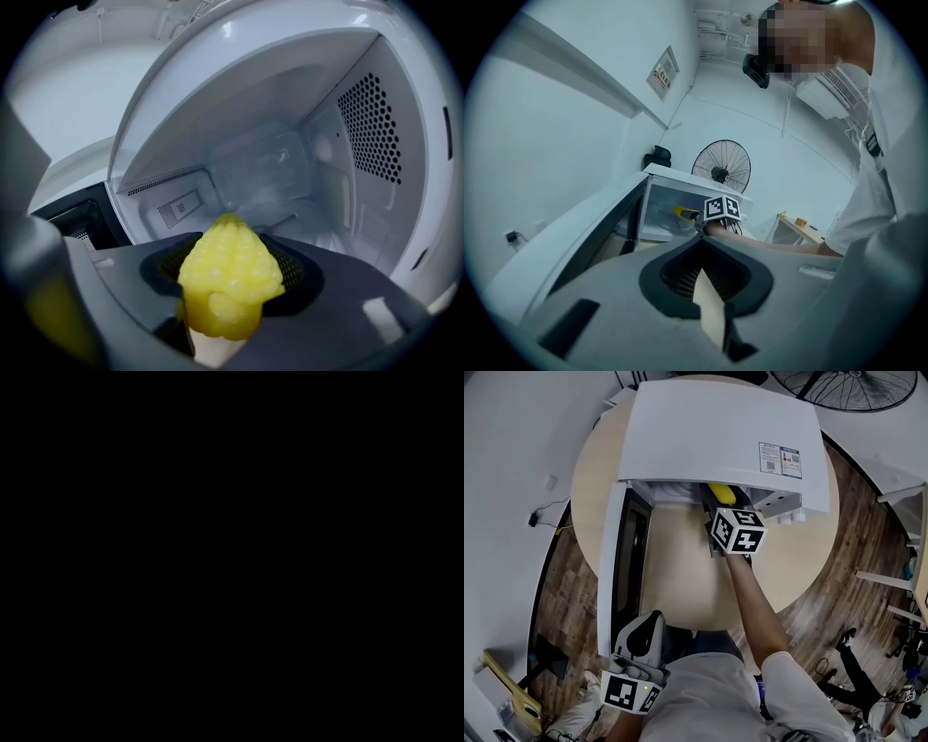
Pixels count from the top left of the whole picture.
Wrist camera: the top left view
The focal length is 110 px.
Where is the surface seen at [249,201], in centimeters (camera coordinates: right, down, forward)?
(5.5, 6.2, 34.2)

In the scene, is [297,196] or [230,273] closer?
[230,273]

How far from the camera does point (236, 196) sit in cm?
36.3

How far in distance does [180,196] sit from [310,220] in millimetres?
302

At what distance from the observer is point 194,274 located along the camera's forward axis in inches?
2.21

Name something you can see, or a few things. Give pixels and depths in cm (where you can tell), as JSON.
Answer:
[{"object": "cavity floor", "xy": [290, 211], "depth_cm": 22.5}, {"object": "yellow corn", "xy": [232, 269], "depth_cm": 5.8}, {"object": "perforated vent", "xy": [370, 122]}]

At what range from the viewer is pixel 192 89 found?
6.1 centimetres

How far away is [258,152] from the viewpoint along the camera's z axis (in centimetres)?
29.1

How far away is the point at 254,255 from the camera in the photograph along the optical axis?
0.066 m

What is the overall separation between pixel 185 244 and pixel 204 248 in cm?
1.4

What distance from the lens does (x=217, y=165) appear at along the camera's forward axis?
0.359 m

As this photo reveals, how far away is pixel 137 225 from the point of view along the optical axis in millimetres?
146

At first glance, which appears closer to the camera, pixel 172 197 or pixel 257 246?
pixel 257 246

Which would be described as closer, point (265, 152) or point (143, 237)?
point (143, 237)

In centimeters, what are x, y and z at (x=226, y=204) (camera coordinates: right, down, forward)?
(-2.1, 8.2, 38.4)

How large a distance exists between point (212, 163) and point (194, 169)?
0.067 m

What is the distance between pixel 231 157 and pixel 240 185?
0.091m

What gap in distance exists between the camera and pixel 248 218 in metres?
0.269
